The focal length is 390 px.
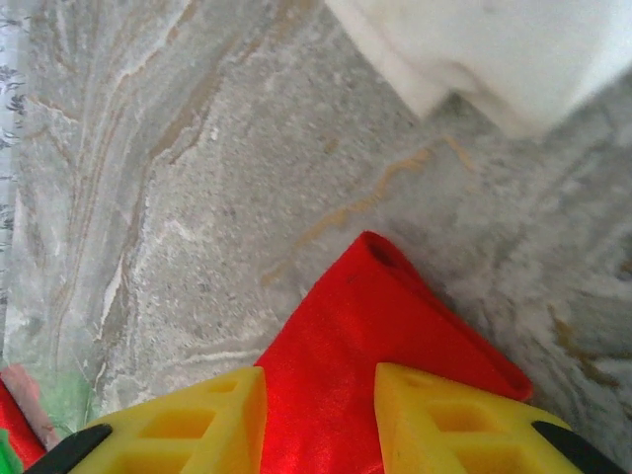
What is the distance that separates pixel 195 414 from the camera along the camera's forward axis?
0.07 meters

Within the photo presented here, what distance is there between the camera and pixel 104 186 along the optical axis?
163 millimetres

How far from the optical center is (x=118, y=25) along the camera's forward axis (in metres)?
0.13

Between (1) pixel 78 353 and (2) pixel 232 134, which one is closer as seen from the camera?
(2) pixel 232 134

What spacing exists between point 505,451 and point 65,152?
20.4 centimetres

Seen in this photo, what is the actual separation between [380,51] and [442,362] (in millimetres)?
61

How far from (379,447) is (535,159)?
74 mm

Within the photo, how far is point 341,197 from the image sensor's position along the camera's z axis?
91 mm

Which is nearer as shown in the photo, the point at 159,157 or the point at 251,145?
the point at 251,145

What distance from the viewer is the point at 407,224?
0.271 feet

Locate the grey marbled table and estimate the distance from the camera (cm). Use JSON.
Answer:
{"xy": [179, 197], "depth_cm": 13.1}

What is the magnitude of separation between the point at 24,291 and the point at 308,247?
27.5cm

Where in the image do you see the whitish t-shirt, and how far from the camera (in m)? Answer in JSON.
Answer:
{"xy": [513, 50], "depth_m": 0.048}

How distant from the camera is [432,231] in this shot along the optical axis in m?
0.08

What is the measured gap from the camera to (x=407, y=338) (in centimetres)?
8.3

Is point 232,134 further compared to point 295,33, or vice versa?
point 232,134

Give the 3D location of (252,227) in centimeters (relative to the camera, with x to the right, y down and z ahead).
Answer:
(-1.9, -0.3, 11.2)

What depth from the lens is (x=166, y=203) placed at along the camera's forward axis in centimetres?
13.7

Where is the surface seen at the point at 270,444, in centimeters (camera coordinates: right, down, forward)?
(-1.4, 6.2, 11.4)
